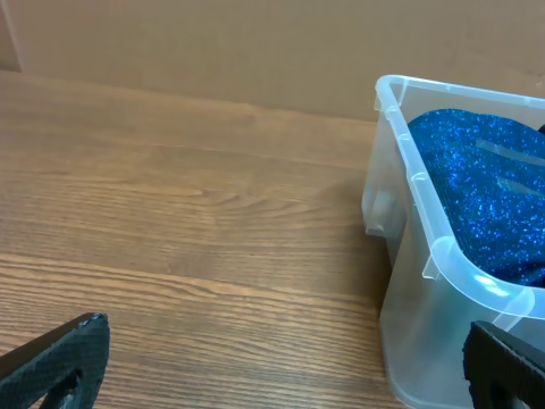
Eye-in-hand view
Where in the image can you see the blue fabric? Write "N/A" for anything that's not in the picture.

column 511, row 193

Looking at this photo, would you say pixel column 190, row 306 is nearer to the camera than the brown cardboard wall located at column 206, row 47? (Y/N)
Write "N/A" for anything that's not in the picture.

Y

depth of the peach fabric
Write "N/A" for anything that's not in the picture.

N/A

